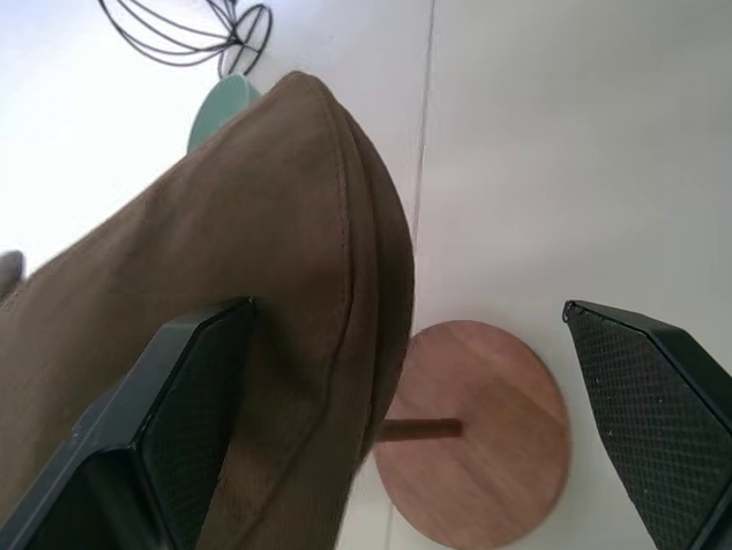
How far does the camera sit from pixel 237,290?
Estimated at 10.7 cm.
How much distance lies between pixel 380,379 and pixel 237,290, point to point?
My estimate is 3.9 cm.
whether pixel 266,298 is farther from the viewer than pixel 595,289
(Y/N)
N
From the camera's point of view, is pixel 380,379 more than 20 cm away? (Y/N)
N
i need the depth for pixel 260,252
Estimated at 10.8 cm.
